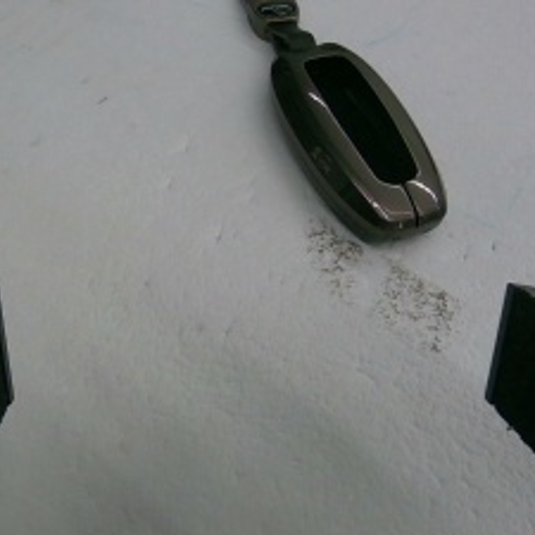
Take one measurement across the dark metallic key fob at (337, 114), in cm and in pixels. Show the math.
Actual size ~ 3.7 cm
Endpoints: (290, 141), (385, 87)
Size in the image = sqrt((385 - 290)**2 + (141 - 87)**2) = 109 px
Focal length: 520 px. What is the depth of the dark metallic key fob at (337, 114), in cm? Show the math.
Depth = focal length * actual size / size in the image = 520 * 3.7 / 109 = 17.7 cm
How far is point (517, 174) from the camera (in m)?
0.179
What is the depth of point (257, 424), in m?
0.134
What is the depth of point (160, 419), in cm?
13.5
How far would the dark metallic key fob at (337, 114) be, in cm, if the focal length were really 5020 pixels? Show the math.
Depth = focal length * actual size / size in the image = 5020 * 3.7 / 109 = 170.4 cm
